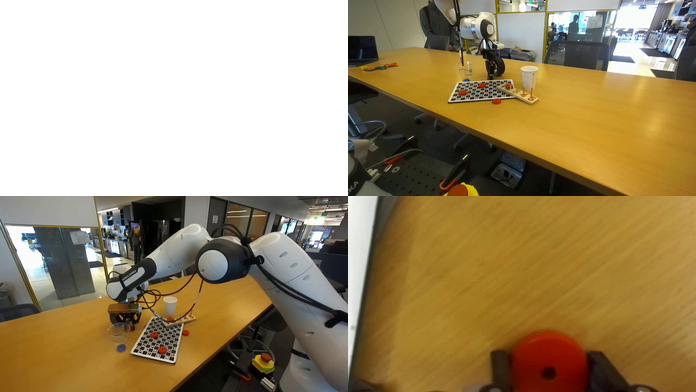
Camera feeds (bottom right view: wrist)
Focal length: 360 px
### What's the distance to the spot at (547, 316) from the camera position, in meters?
0.167 meters

### Let me know whether the spot at (607, 331) is farther from the camera than 0.1 meters. (yes/no)
yes

### In this picture, how far from the camera is the spot at (689, 206), in meters?
0.163 meters

### How far into the scene is the spot at (692, 196), counting from the camera, in meters?
0.162 meters

### Tell me the distance from the viewpoint to the spot at (645, 315). In meters, please.
0.171 meters

### Please tell me the depth of the spot at (388, 366) as seen from the camera. In meters, please.
0.165 meters

### What is the Euclidean distance between the spot at (425, 312) and the spot at (547, 316), in meters?
0.056 meters

